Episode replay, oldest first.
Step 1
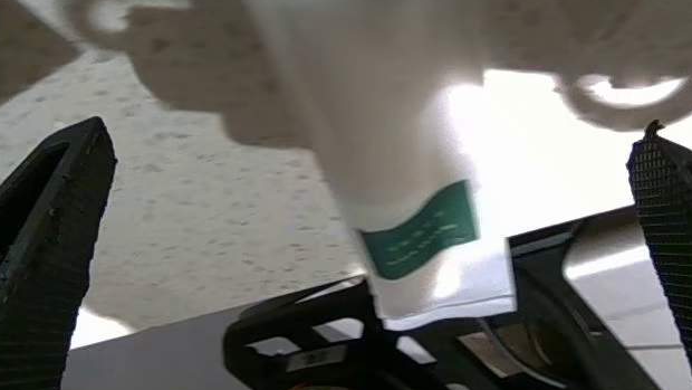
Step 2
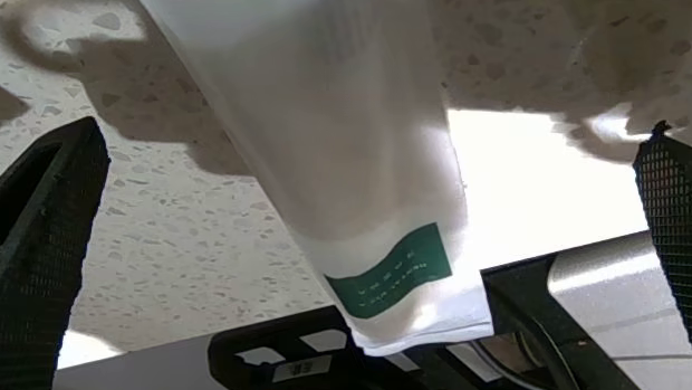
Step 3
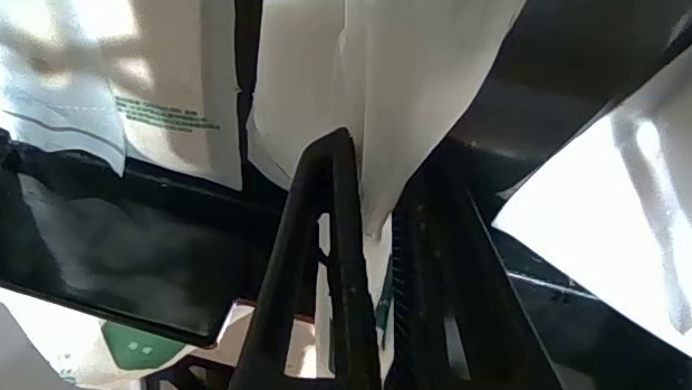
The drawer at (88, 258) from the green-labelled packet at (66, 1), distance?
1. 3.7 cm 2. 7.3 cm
2

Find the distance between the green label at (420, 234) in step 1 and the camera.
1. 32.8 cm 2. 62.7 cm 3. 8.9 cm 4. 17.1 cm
4

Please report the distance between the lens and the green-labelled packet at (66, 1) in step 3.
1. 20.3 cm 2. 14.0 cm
2

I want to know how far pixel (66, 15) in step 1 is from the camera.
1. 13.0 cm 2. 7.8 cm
1

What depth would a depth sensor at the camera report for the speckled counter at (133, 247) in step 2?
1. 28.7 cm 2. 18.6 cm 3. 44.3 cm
2

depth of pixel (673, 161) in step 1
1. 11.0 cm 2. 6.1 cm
1

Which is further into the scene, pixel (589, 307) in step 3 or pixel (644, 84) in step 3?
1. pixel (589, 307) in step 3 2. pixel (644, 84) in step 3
1

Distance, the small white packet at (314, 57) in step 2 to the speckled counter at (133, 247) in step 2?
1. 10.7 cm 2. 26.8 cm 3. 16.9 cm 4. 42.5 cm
1

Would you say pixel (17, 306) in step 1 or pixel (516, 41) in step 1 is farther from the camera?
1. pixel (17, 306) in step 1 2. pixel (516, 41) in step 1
2

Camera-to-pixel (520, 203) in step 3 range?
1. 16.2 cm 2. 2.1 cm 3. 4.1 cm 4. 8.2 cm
1

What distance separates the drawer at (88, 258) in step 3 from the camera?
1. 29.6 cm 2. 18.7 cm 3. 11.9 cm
2

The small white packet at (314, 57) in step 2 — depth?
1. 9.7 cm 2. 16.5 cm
1

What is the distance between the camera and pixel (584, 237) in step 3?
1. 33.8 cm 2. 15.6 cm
2

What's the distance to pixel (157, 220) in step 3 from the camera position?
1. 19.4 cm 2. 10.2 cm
1

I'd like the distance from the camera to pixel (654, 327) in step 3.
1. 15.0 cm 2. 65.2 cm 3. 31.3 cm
1

